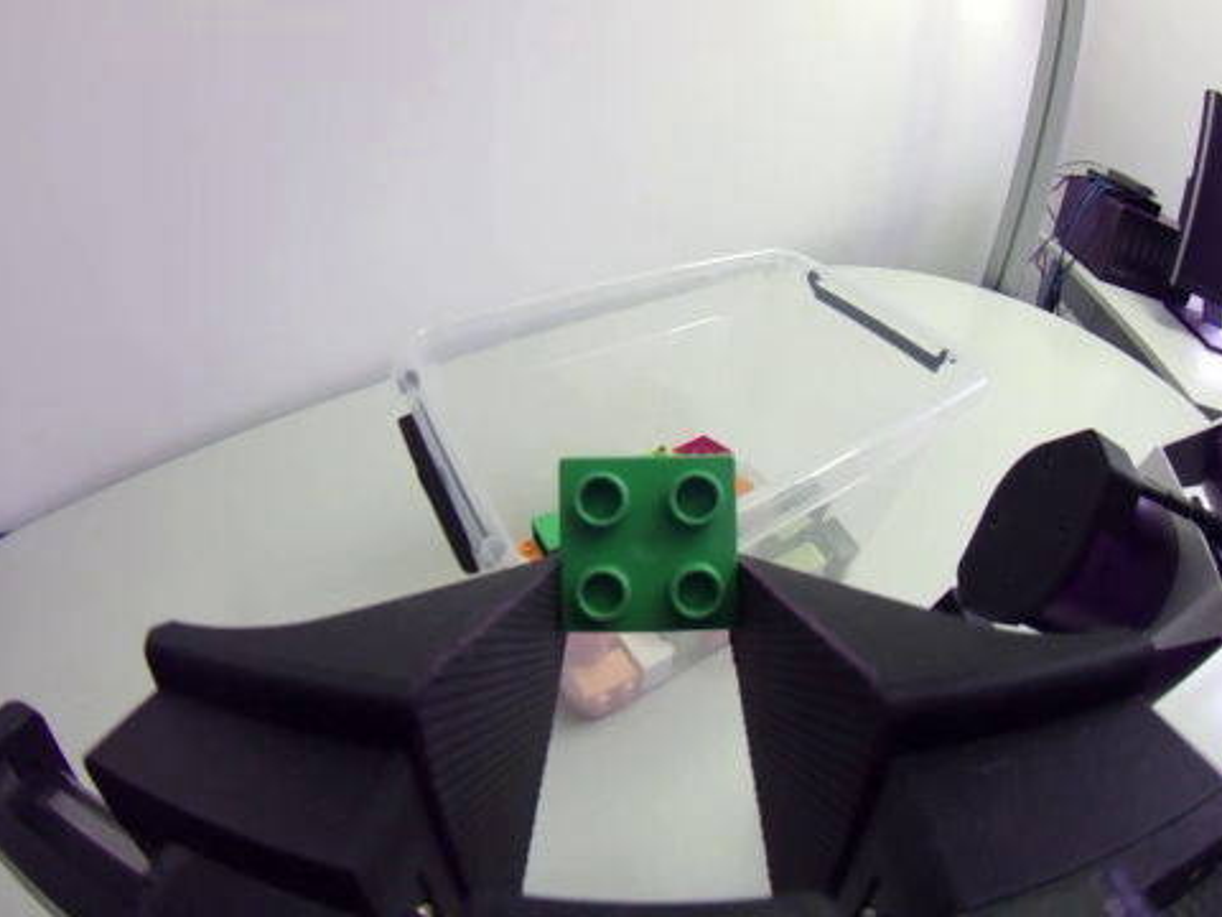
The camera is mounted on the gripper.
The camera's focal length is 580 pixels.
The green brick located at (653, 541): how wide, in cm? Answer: Roughly 3.1 cm.
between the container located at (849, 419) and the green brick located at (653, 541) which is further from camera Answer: The container.
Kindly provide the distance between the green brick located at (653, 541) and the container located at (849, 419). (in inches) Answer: Roughly 12.7 in.
